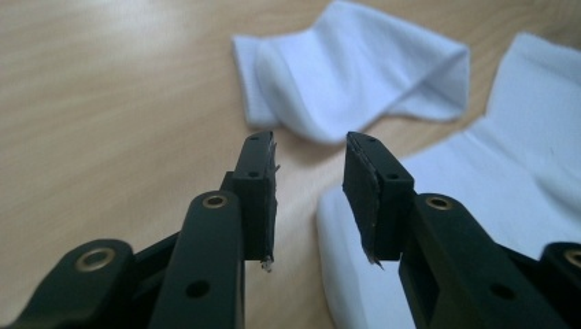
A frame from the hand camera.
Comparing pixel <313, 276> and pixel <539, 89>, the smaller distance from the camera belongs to pixel <313, 276>.
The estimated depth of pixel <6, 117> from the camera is 15.9 centimetres.
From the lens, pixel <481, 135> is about 18.5 centimetres away.
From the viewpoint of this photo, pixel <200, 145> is 16.5 centimetres away.
